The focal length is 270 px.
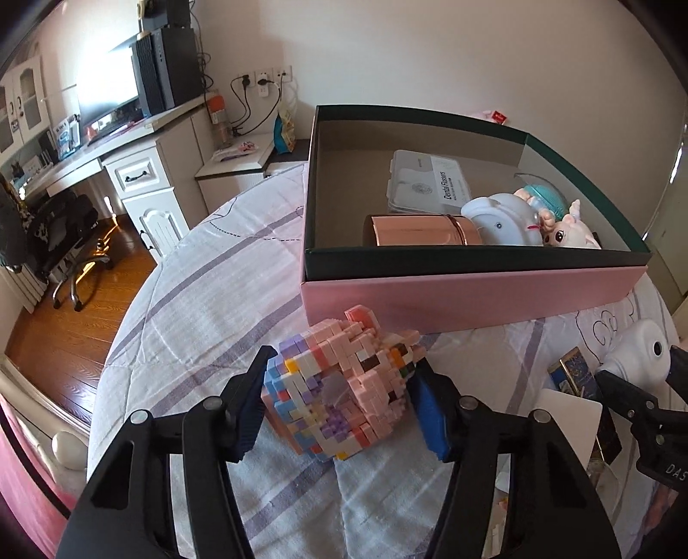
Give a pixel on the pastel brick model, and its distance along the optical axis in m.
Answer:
[340, 383], 0.085 m

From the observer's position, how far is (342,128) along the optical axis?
0.826ft

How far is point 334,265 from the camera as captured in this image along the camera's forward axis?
92 mm

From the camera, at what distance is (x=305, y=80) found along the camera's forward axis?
0.920m

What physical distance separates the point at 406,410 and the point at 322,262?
0.239 feet

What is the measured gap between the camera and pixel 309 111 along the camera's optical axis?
1.037 m

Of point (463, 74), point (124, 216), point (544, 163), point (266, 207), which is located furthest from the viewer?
point (124, 216)

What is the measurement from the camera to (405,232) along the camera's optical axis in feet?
0.358

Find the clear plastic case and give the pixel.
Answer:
(426, 181)

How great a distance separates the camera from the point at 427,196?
15.2cm

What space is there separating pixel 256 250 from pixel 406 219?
0.331 feet

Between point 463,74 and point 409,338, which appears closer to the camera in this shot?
point 409,338

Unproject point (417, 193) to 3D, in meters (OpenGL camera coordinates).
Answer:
(0.050, 0.055, -0.153)

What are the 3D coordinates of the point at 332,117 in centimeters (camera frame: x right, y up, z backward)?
(-0.5, 17.5, -24.2)

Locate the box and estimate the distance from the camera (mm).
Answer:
(473,297), 107 mm

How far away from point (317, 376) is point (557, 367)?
0.438 ft

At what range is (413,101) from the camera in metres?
0.984

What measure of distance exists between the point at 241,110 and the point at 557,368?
53.63 inches

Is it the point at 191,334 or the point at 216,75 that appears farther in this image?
the point at 216,75

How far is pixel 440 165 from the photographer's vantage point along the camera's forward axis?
181 millimetres
